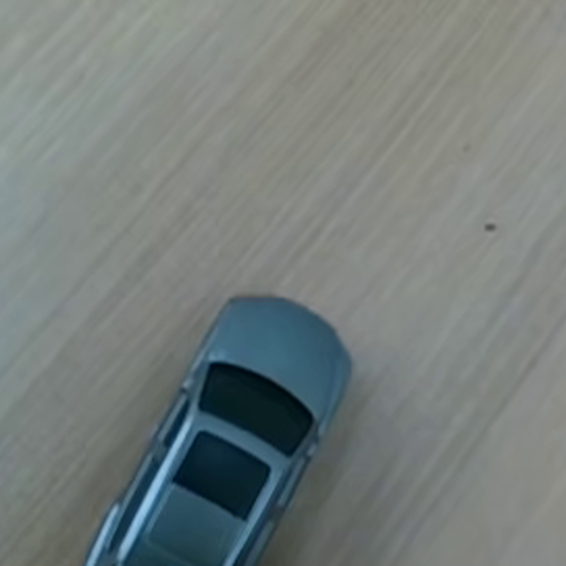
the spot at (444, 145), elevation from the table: 0.0 cm
